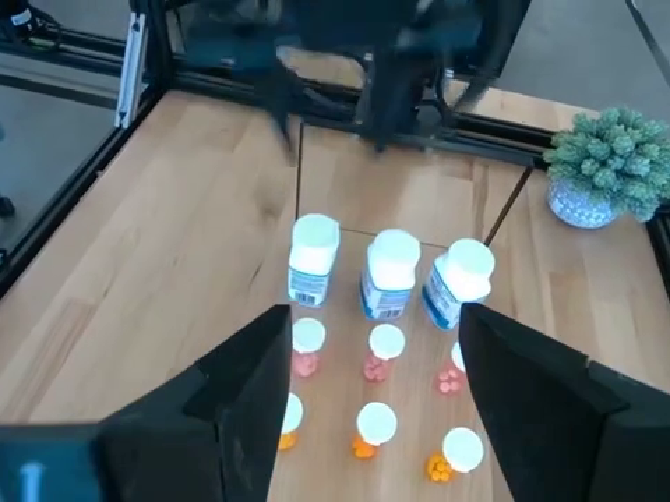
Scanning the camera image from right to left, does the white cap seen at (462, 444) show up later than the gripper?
no
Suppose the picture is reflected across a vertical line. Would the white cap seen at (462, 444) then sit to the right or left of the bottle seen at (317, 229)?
left
